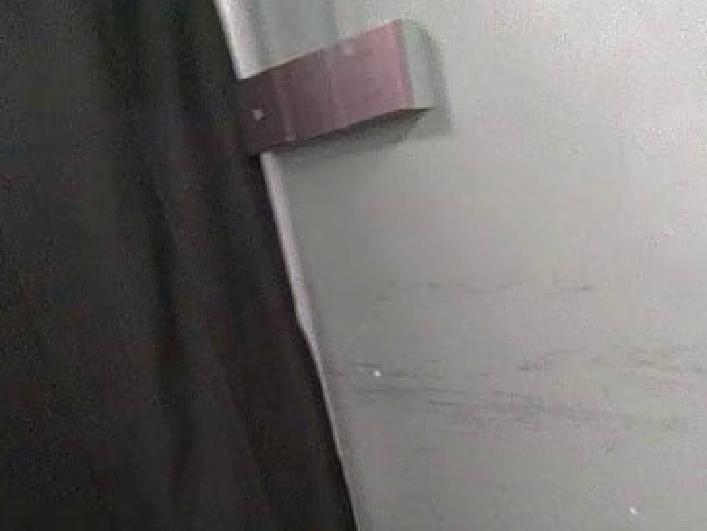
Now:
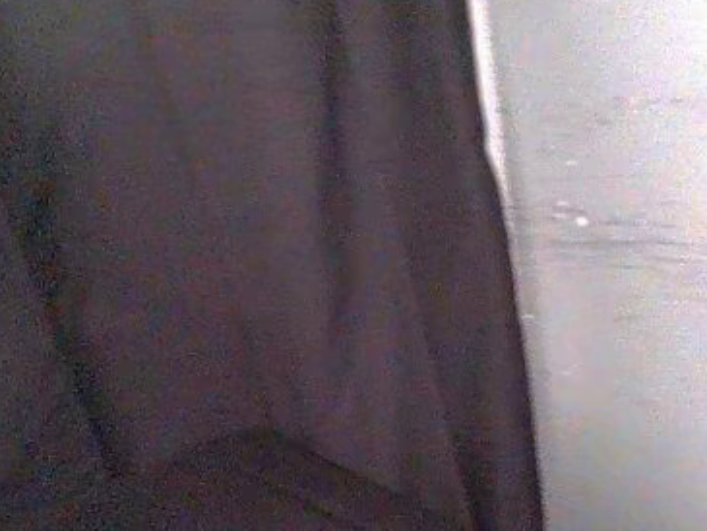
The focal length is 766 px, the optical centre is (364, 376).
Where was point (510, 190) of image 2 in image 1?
[319, 350]
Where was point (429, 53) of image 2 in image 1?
[244, 243]
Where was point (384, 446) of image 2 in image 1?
out of view
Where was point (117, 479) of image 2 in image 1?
out of view
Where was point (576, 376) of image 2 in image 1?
[388, 498]
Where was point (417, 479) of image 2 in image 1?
out of view
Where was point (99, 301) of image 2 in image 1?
out of view
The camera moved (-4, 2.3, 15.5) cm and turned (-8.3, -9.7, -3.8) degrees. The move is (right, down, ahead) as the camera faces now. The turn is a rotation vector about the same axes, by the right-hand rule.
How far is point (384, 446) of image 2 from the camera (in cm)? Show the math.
Match in image 1: out of view, so can't triangulate
Depth by eye: about 93.2 cm
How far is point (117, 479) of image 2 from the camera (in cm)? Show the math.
Match in image 1: out of view, so can't triangulate
Depth by eye: about 82.9 cm
